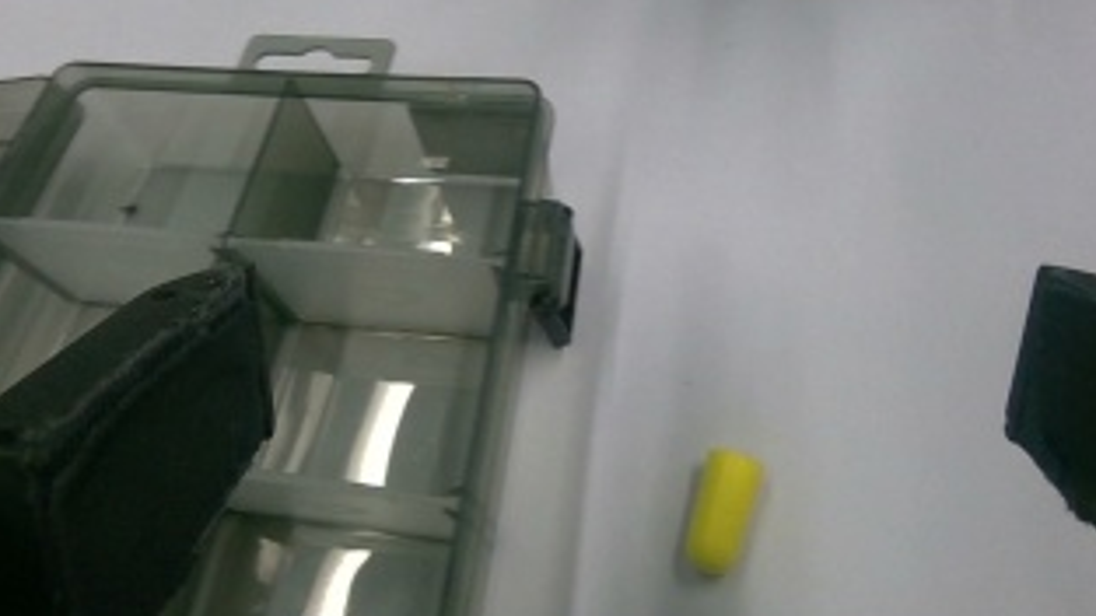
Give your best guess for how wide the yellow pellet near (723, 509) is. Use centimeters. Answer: 1.2
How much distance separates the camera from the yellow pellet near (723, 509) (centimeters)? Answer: 16.0
